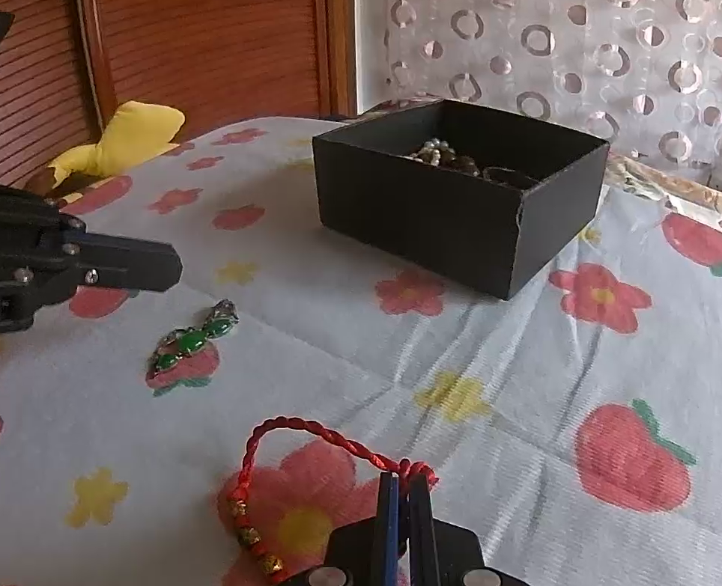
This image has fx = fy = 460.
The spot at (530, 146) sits 28.1 centimetres from the camera.
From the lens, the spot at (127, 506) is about 13.5 centimetres away.
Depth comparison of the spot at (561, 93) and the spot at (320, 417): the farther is the spot at (561, 93).
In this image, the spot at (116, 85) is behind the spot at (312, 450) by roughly 62.0 centimetres.
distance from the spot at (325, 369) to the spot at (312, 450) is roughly 3.9 centimetres
